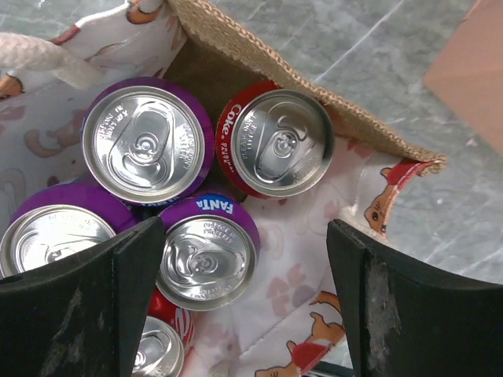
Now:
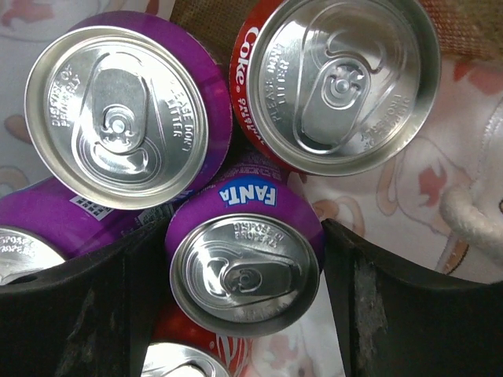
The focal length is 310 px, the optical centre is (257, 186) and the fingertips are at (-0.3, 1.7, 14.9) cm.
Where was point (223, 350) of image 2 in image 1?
[179, 327]
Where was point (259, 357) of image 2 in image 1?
[200, 342]
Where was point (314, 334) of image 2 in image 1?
[241, 318]
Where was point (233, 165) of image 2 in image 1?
[202, 187]
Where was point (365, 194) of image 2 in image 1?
[286, 222]
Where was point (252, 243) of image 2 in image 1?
[214, 238]
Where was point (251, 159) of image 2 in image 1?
[215, 186]
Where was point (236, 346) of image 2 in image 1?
[188, 326]
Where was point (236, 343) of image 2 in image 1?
[188, 324]
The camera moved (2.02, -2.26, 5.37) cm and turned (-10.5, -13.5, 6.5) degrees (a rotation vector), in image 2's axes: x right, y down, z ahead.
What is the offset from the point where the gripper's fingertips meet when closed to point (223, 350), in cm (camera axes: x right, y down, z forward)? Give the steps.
In image 1: (179, 327)
Lens distortion: small
Corrected for the turn = (179, 327) rotated by (10.5, 13.5, -6.5) degrees = (268, 264)
Shift in y = 264 − 350 = -86 px
Pixels from centre = 264 − 186 = 78 px
Depth = (focal length × move down − pixels from centre × move ahead) ÷ shift = (310 × (-2.26) − 78 × 5.37) ÷ (-86) = (-700.6 − 418.86) ÷ (-86) = -1119.46 ÷ (-86) = 13.0 cm
Right of the camera = (x − centre x) × depth ÷ focal length = (223 − 257) × 13.0 ÷ 310 = -1.4 cm
Down from the camera = (y − centre y) × depth ÷ focal length = (350 − 186) × 13.0 ÷ 310 = 6.9 cm
From the fingertips = (right, down, depth) − fingertips = (-1.4, 6.9, 13.0) − (-0.3, 1.7, 14.9) = (-1.1, 5.2, -1.9) cm
Is that point where the fingertips would close? no
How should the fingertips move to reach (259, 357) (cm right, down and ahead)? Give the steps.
In image 1: (200, 342)
Lens distortion: small
Corrected for the turn = (200, 342) rotated by (10.5, 13.5, -6.5) degrees = (289, 276)
Shift in y = 276 − 357 = -81 px
Pixels from centre = 276 − 186 = 90 px
Depth = (focal length × move down − pixels from centre × move ahead) ÷ shift = (310 × (-2.26) − 90 × 5.37) ÷ (-81) = (-700.6 − 483.3) ÷ (-81) = -1183.9 ÷ (-81) = 14.6 cm
Right of the camera = (x − centre x) × depth ÷ focal length = (259 − 257) × 14.6 ÷ 310 = 0.1 cm
Down from the camera = (y − centre y) × depth ÷ focal length = (357 − 186) × 14.6 ÷ 310 = 8.1 cm
From the fingertips = (right, down, depth) − fingertips = (0.1, 8.1, 14.6) − (-0.3, 1.7, 14.9) = (0.4, 6.4, -0.3) cm
Is that point where the fingertips would close? no
